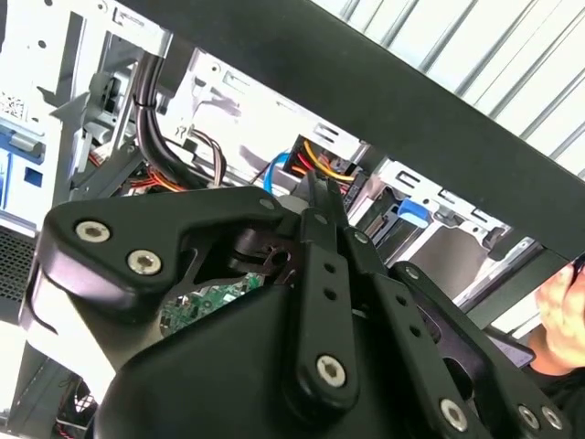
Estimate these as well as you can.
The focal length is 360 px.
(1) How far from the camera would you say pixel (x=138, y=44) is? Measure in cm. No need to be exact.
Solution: 14
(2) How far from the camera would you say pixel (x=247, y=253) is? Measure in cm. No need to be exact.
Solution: 11
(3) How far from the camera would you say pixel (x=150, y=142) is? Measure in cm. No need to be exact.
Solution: 21
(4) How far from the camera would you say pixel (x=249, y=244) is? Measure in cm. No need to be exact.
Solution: 11
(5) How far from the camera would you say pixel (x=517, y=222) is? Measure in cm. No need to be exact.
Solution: 18
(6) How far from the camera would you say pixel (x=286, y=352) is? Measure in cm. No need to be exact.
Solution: 7
